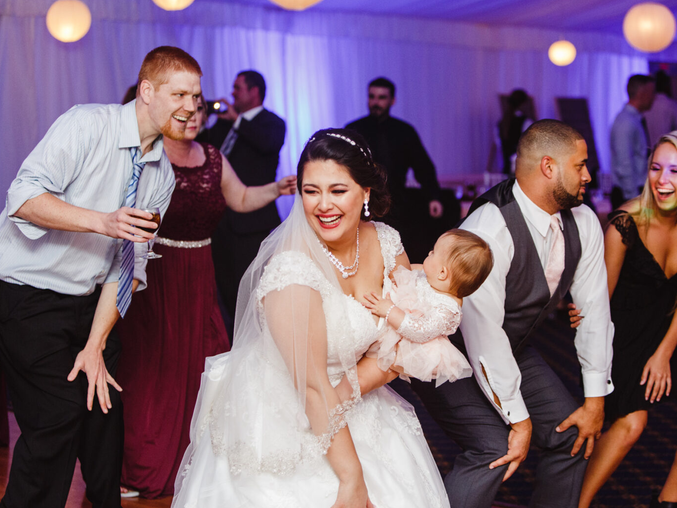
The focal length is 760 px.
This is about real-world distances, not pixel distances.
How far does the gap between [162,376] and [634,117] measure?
438cm

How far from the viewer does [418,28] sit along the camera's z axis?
9282 mm

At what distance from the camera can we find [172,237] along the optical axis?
10.5ft

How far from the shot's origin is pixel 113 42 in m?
7.22

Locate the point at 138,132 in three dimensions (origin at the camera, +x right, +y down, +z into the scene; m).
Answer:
(-0.61, -0.37, 2.33)

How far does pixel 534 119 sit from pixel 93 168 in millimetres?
8432

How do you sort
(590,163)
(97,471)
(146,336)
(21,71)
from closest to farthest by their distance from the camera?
(97,471)
(146,336)
(21,71)
(590,163)

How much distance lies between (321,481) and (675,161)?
1.74 m

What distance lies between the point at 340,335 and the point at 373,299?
0.18 metres

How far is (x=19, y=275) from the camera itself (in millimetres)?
2276

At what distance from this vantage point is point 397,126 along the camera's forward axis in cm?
571

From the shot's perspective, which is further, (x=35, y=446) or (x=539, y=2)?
(x=539, y=2)

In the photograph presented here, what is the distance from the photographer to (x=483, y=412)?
2440 mm

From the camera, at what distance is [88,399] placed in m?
2.32

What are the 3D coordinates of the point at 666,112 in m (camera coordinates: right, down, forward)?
(3.26, -1.41, 7.46)

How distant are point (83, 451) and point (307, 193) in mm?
1148

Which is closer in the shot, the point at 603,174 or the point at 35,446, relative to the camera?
the point at 35,446

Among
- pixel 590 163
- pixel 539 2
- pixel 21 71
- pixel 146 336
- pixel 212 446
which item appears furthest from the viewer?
pixel 590 163

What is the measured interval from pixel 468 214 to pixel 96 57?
554 cm

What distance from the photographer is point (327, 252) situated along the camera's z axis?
84.0 inches

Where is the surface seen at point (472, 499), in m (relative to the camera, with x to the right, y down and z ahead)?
(0.41, 0.75, 2.30)

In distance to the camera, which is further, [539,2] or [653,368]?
[539,2]

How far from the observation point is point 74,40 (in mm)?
6585
